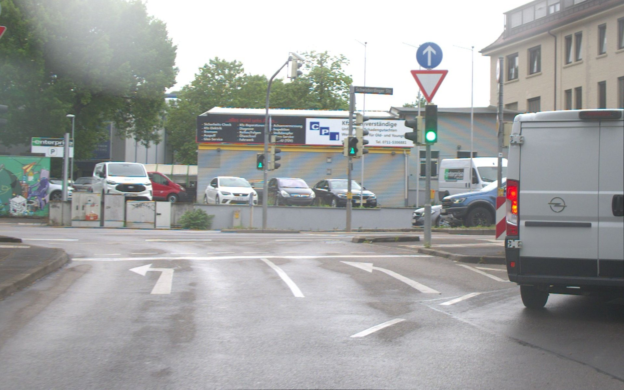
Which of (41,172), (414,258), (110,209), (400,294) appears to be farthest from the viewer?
(41,172)

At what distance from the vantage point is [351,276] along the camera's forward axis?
52.0 feet

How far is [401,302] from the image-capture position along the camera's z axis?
42.1 feet

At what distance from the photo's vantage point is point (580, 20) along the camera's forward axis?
63542mm

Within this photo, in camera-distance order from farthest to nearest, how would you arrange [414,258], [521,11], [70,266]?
[521,11] → [414,258] → [70,266]

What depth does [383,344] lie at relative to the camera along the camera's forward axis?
9.83 metres

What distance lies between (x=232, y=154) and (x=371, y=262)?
1824 inches

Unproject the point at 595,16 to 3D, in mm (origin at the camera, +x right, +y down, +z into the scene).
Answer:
(15904, -9683, 62032)

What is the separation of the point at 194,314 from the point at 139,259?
7.50 meters

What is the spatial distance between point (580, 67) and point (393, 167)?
12220 millimetres

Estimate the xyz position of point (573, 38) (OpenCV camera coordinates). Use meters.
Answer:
(15.42, -8.86, 65.20)

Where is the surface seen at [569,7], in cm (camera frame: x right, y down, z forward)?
(1540, -1084, 6614)

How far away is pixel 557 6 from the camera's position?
67498mm

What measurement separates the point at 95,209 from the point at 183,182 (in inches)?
862

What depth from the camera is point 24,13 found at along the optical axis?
2164cm

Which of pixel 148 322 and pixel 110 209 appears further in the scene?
pixel 110 209

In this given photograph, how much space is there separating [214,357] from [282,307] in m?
3.27

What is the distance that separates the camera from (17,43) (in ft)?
71.5

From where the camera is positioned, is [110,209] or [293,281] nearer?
[293,281]

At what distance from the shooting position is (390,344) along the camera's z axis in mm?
9798

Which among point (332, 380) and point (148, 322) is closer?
point (332, 380)

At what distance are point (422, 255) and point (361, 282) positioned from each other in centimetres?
547

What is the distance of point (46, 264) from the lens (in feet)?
51.5
